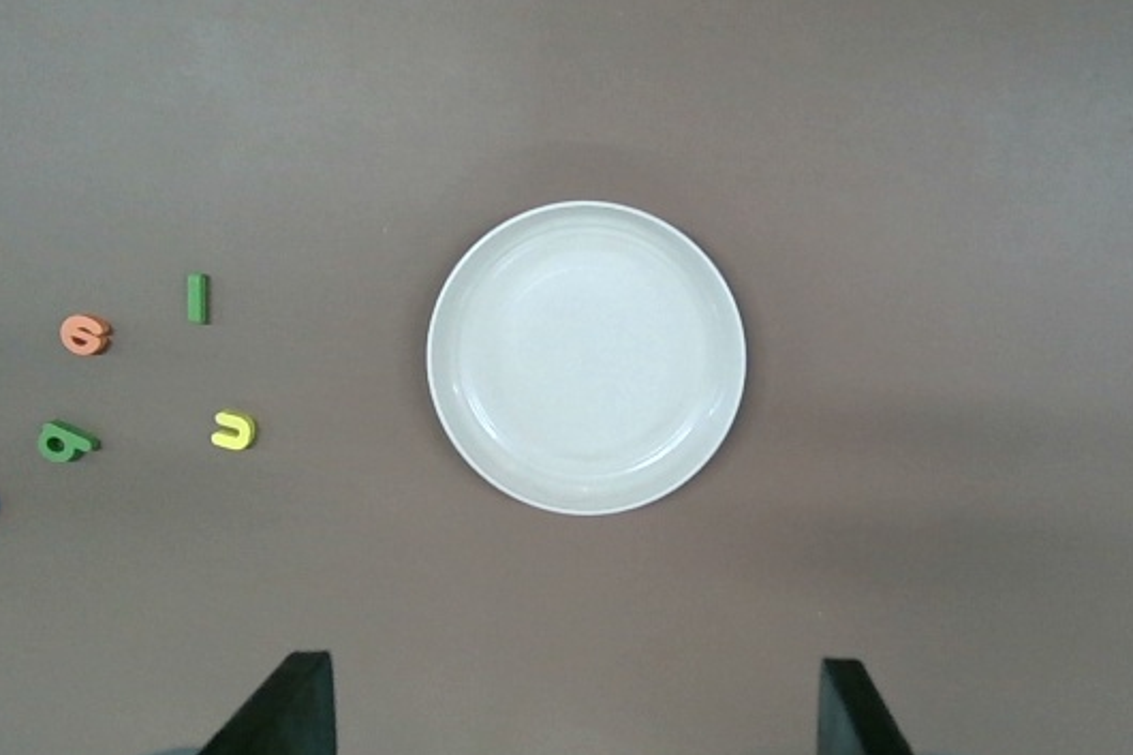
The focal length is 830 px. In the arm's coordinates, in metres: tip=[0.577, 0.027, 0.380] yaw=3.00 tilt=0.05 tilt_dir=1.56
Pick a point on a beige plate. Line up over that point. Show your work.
Beige plate: at (588, 353)
Going straight down, the gripper lands at: (612, 372)
Offset right in the picture ≈ -0.014 m
Offset up in the picture ≈ 0.012 m
Picture right, in the arm's axes = (cos(yaw), sin(yaw)) = (cos(3.00), sin(3.00)) = (-0.990, 0.141)
Picture up, in the arm's axes = (-sin(yaw), cos(yaw)) = (-0.141, -0.990)
Move = offset right × picture right + offset up × picture up = -0.014 × (-0.990, 0.141) + 0.012 × (-0.141, -0.990) = (0.012, -0.014) m
Goal = tip + move = (0.577, 0.027) + (0.012, -0.014) = (0.589, 0.013) m
Length of the move = √(0.012² + (-0.014)²) = 0.018 m
Lined up to begin with (within 0.02 m)? 0.018 < 0.02, so yes
